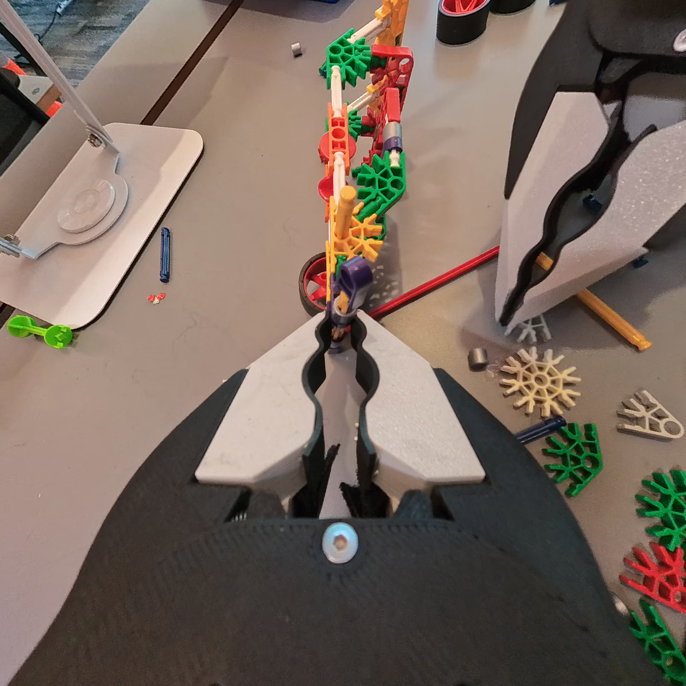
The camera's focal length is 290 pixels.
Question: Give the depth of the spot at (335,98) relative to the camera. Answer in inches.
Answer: 5.6

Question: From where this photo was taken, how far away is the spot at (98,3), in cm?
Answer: 283.7

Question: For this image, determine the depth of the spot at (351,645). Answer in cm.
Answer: 3.9

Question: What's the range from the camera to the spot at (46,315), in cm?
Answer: 25.2

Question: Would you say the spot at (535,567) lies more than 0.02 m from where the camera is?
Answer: yes

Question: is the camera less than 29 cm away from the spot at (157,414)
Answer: yes

